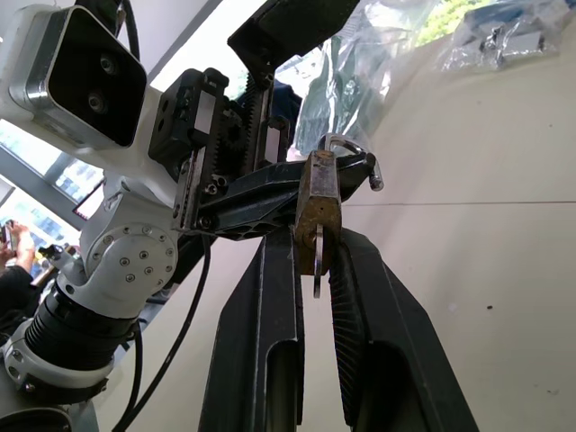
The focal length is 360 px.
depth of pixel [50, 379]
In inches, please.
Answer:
8.3
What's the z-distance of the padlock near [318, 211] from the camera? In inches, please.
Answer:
3.3
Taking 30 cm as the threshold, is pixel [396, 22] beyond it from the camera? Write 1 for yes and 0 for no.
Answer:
1
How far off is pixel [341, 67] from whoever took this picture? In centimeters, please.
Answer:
53.4
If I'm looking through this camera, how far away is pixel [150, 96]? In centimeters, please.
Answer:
16.2
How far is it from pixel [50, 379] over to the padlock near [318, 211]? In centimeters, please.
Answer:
21.7
